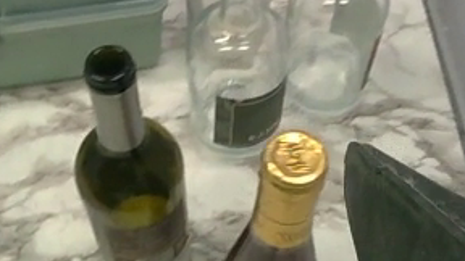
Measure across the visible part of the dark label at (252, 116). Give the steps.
Actual size ≈ 6.3 cm
Opposite edges: (215, 125), (281, 110)
Apparent size = √((281 − 215)² + (125 − 110)²) = 68 px
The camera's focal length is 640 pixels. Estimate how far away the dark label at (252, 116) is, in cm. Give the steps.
Distance from the camera = focal length × actual size / apparent size = 640 × 6.3 / 68 = 59.3 cm
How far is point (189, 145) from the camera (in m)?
0.647
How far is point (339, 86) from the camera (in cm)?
62.7
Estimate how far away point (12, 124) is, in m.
0.671
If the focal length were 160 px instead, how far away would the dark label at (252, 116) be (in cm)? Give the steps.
Distance from the camera = focal length × actual size / apparent size = 160 × 6.3 / 68 = 14.8 cm
